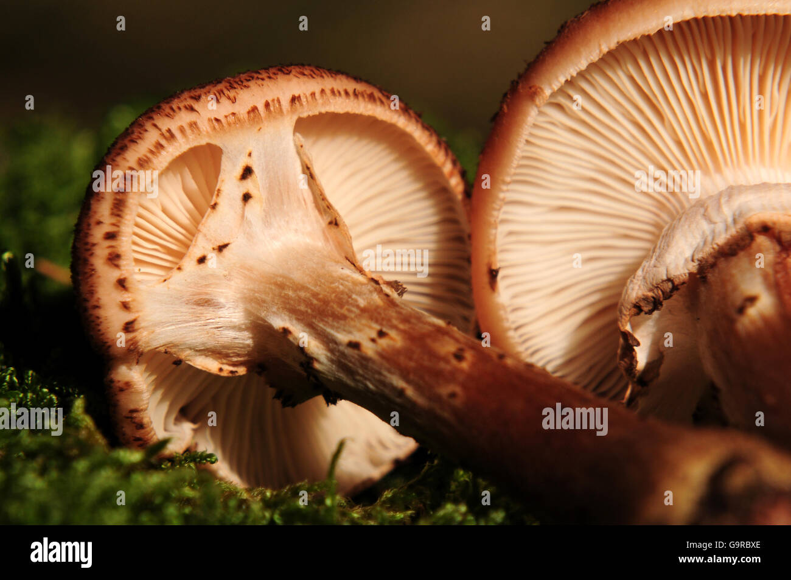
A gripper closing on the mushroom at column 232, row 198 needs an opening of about 2.0 in.
